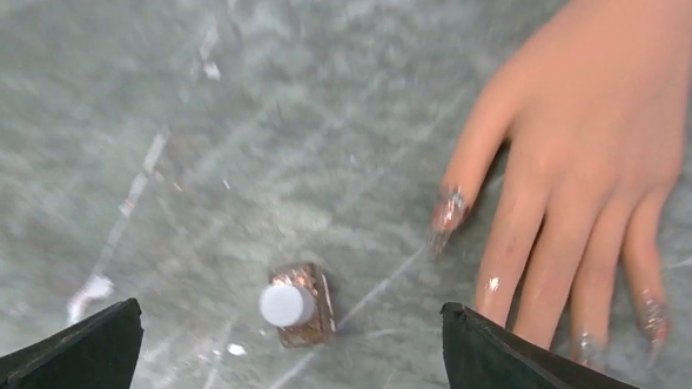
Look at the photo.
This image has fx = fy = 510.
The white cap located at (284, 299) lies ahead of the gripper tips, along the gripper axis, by 0.02 m.
